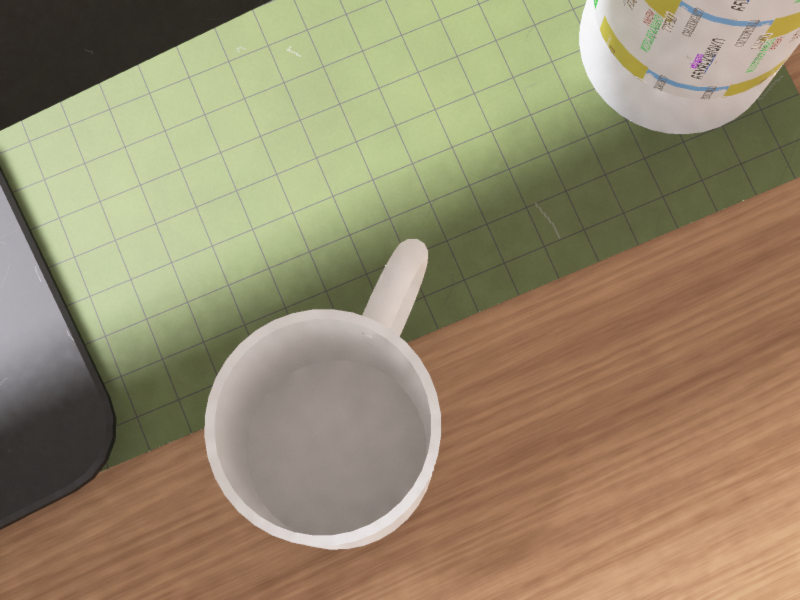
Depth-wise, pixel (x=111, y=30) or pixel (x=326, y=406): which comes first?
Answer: pixel (x=111, y=30)
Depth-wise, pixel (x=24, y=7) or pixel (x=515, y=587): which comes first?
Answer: pixel (x=24, y=7)
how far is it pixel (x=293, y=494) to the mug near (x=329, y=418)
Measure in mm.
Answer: 30 mm
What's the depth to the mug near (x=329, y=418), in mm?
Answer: 499 mm
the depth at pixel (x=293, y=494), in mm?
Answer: 493 mm
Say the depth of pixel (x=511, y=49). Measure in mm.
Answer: 530 mm
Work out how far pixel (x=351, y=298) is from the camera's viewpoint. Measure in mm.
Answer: 511 mm
